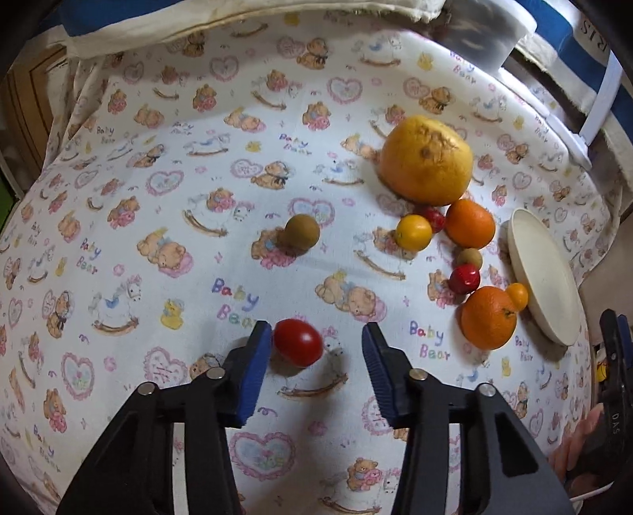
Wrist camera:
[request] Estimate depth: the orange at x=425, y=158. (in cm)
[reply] Roughly 16.1cm.
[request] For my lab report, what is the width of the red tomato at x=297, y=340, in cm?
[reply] Roughly 2.8cm.
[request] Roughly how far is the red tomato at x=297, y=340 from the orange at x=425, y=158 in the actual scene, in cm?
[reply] Roughly 15.8cm.
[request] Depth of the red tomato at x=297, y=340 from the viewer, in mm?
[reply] Roughly 116mm.
